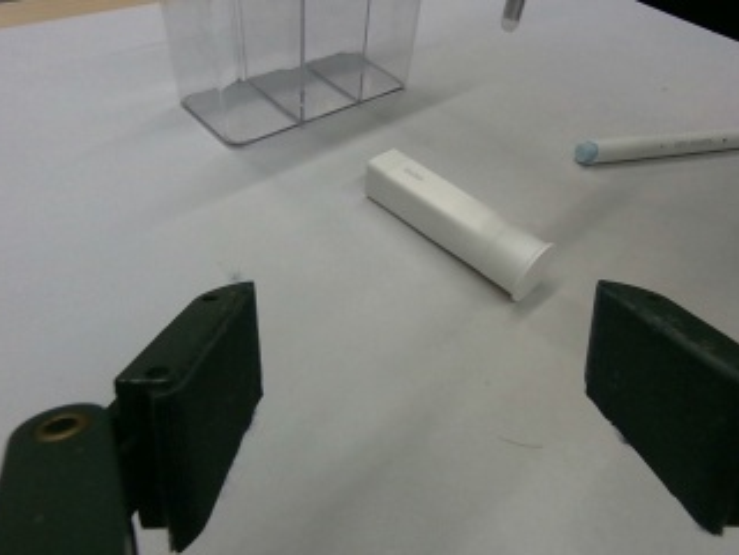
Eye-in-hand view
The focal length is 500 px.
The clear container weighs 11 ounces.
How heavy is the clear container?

11 ounces

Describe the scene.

A dark two-jaw gripper reaches over a white surface toward a short white stick-like object with a squared body and a flared end. Behind it is a clear plastic container with dividers, and to the right lies a white pen-like object with a light blue end. Part of another slim object shows near the top edge.

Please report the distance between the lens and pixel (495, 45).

37.6 centimetres

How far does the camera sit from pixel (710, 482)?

7.1 centimetres

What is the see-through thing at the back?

A clear plastic divided organizer

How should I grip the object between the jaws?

Across its narrow sides, gently

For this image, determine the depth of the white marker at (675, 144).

28.4 centimetres

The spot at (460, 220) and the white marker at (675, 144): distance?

17.0 centimetres

